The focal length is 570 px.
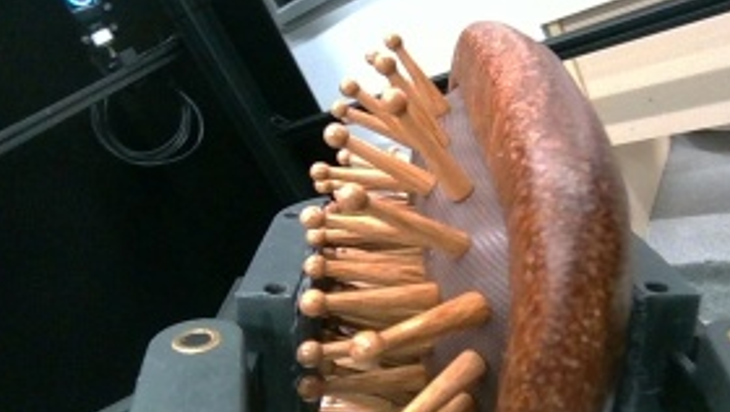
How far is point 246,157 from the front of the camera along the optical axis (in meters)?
1.648

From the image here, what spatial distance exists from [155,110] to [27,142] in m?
0.340

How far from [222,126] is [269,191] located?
23.1 centimetres

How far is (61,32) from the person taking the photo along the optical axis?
1.333m

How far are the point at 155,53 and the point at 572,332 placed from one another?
1.537 m

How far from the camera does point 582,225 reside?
0.065 metres

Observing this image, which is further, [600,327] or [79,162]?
[79,162]

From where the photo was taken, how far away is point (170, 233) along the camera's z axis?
150.3 cm

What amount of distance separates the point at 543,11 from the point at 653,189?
72.4cm

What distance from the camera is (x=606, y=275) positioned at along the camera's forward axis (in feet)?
0.211

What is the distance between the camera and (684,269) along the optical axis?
1.367 meters

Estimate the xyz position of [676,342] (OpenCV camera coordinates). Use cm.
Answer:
(4.5, 2.0, 7.9)

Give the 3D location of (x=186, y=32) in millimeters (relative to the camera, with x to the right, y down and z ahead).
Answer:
(-449, -438, 1450)

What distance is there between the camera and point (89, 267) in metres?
1.359

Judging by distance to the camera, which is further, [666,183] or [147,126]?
[666,183]

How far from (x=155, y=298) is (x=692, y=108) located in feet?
4.496

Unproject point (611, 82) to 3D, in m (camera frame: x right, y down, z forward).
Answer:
(0.580, -0.291, 1.305)

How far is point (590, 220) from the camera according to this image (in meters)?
0.065

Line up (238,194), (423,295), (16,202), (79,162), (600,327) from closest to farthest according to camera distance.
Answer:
(600,327), (423,295), (16,202), (79,162), (238,194)

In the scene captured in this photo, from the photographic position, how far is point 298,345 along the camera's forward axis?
0.082 meters

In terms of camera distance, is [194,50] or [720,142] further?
[720,142]

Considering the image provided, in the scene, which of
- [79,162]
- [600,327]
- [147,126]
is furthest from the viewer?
[147,126]

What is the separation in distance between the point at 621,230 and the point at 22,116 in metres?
1.442
